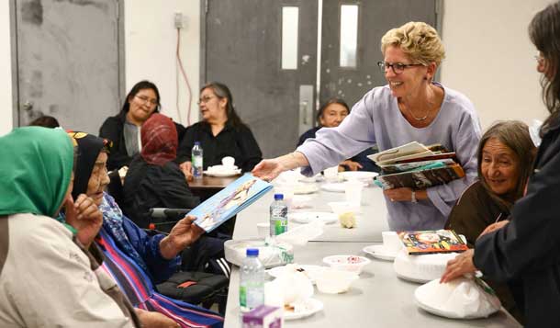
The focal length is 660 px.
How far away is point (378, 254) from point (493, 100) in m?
4.65

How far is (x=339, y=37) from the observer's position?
691 cm

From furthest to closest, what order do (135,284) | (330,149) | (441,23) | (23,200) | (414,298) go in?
(441,23) → (330,149) → (135,284) → (414,298) → (23,200)

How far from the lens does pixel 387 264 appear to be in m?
2.57

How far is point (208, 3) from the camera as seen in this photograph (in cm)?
679

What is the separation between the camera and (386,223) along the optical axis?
11.0 feet

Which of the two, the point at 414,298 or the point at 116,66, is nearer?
the point at 414,298

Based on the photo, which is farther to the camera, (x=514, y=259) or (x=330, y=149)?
(x=330, y=149)

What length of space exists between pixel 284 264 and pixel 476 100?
15.9 feet

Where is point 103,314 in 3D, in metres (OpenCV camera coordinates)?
(-0.45, 0.39, 1.71)

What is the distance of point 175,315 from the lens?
2.62 meters

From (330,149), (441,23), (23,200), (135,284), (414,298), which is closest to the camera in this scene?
(23,200)

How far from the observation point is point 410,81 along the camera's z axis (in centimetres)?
276

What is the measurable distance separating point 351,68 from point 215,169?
7.66ft

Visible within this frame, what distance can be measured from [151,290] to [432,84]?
149 cm

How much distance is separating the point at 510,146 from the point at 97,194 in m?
1.56

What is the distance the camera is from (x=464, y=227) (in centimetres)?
262

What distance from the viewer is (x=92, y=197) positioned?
2416mm

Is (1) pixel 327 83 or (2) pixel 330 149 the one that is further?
(1) pixel 327 83

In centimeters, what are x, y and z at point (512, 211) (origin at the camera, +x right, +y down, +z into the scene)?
(61, 13, 175)

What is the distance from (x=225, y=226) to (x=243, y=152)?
1.52 meters

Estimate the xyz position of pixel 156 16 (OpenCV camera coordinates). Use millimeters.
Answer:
(-1259, -1507, 6777)

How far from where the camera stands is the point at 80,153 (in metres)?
2.32
